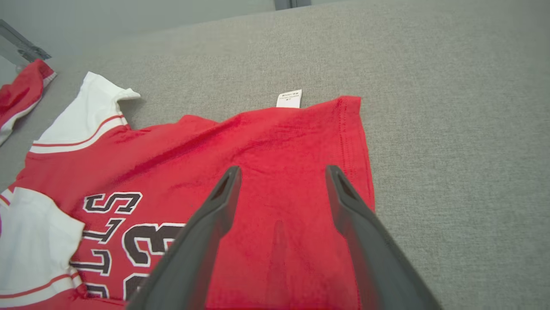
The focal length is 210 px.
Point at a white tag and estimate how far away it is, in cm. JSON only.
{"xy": [289, 98], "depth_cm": 22.6}
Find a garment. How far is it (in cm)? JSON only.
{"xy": [126, 179], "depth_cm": 22.1}
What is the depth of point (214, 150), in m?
0.207
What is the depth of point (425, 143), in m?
0.191
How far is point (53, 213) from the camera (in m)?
0.214
